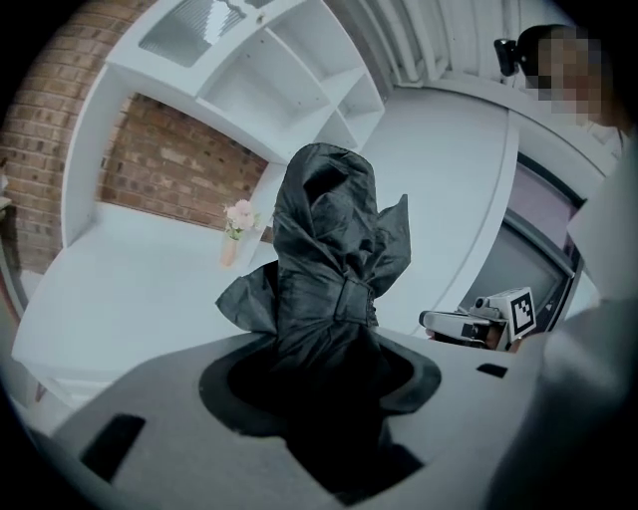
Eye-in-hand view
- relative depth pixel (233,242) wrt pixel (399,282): -223 mm
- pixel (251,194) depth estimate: 767 mm
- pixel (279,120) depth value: 556 mm
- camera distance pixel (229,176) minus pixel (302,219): 535 mm
